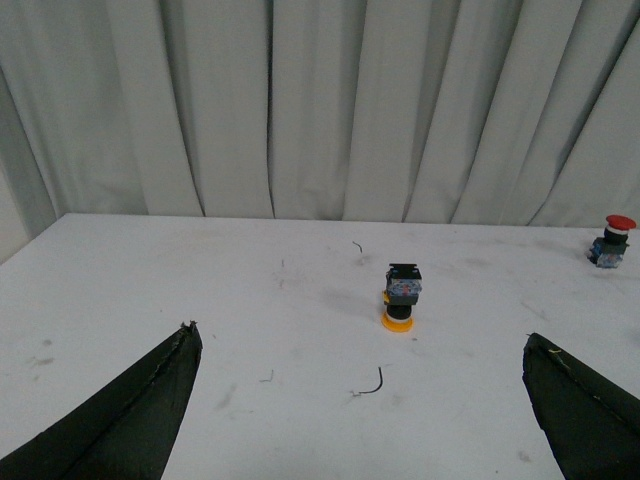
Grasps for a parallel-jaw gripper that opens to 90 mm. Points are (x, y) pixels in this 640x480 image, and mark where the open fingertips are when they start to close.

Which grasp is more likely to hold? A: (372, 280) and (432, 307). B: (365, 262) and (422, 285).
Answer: A

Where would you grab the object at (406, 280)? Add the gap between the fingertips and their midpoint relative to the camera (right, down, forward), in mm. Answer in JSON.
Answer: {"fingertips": [[370, 294], [430, 292]], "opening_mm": 70, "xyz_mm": [92, 55, 460]}

